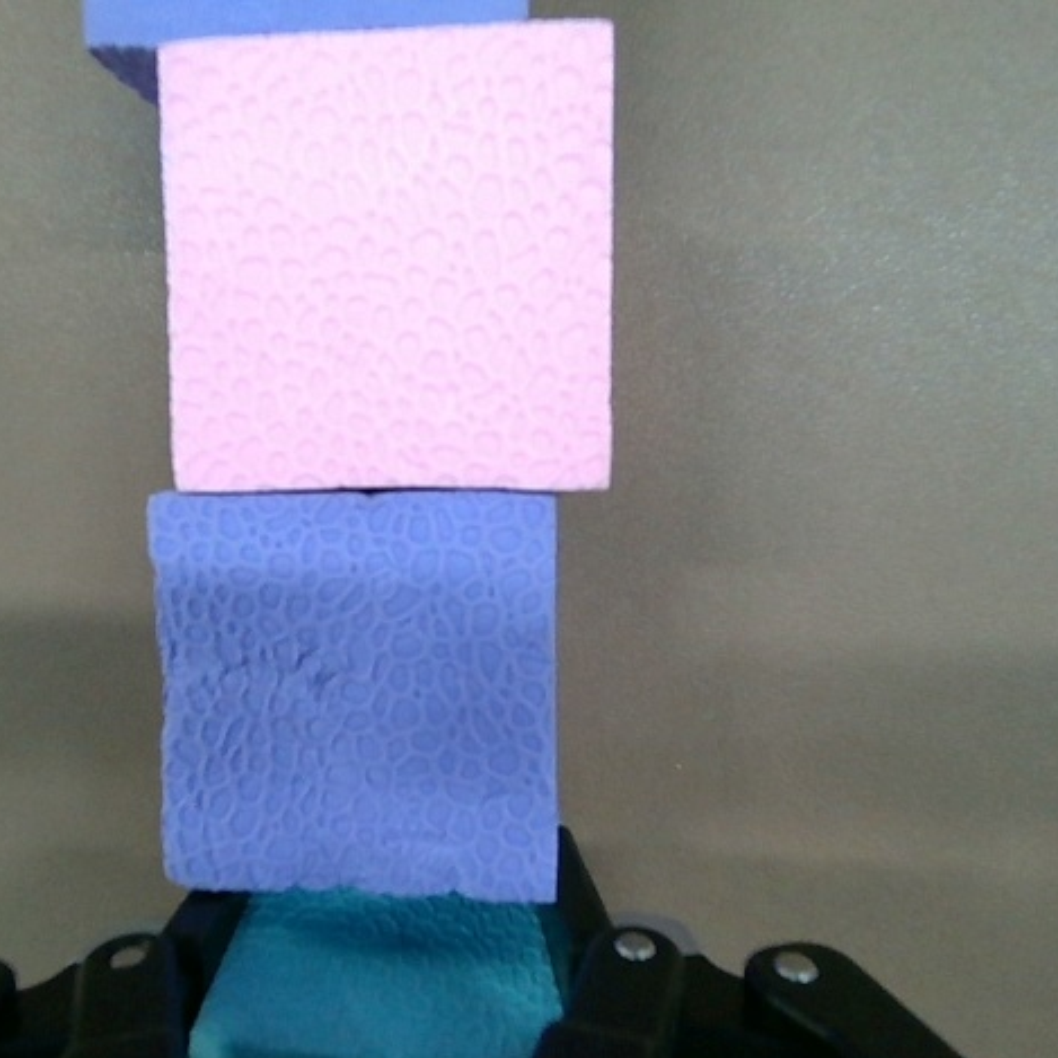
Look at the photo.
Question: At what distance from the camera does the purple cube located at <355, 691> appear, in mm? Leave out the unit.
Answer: 125

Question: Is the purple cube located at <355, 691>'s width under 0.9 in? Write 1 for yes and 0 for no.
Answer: 0

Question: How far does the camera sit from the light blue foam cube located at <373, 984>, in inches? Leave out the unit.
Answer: 4.9

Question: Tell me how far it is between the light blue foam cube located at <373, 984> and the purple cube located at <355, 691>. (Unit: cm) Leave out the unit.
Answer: 4.2

